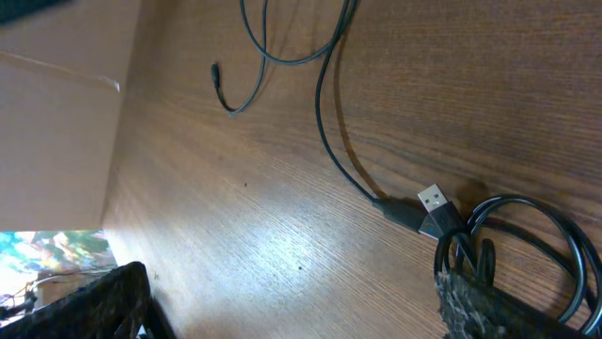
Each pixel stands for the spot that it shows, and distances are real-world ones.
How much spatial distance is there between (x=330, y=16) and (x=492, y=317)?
260mm

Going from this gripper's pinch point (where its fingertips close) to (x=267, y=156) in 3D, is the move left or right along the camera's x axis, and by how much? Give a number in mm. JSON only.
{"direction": "left", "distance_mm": 31}

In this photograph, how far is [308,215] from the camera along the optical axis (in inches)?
10.37

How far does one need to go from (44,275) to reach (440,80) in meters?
2.786

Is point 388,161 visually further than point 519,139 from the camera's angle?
Yes

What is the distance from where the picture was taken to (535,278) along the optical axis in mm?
146

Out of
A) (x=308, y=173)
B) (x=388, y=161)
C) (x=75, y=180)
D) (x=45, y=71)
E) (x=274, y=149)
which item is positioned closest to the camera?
(x=388, y=161)

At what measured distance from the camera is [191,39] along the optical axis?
0.499 metres

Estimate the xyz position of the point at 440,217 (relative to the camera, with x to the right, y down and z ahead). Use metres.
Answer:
(0.077, 0.026, 0.165)

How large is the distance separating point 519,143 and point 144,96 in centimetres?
69.2

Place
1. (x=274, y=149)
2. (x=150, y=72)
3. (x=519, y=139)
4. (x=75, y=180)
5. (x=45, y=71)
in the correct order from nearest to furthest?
(x=519, y=139) → (x=274, y=149) → (x=150, y=72) → (x=45, y=71) → (x=75, y=180)

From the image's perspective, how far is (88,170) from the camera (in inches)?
31.68

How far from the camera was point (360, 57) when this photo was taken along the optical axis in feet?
0.781

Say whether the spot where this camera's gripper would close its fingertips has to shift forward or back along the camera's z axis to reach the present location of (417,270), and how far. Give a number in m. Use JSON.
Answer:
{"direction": "forward", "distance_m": 0.094}

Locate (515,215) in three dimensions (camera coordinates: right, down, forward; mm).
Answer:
(111, 24, 155)

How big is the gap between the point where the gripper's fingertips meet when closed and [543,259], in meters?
0.128

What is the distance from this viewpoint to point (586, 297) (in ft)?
0.437

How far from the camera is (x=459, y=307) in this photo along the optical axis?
8.5cm

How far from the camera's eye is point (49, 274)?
213.1 centimetres

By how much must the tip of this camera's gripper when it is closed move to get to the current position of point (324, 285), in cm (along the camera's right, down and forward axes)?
(2.1, 5.7, 14.7)

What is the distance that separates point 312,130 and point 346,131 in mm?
38

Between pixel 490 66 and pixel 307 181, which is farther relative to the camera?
pixel 307 181

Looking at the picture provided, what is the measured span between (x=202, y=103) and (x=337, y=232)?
30.0 cm

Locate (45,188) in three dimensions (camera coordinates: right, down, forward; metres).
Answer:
(-0.634, 0.049, 0.759)

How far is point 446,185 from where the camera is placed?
0.182 meters

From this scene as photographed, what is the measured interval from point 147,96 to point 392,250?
2.056 feet

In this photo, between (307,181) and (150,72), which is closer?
(307,181)
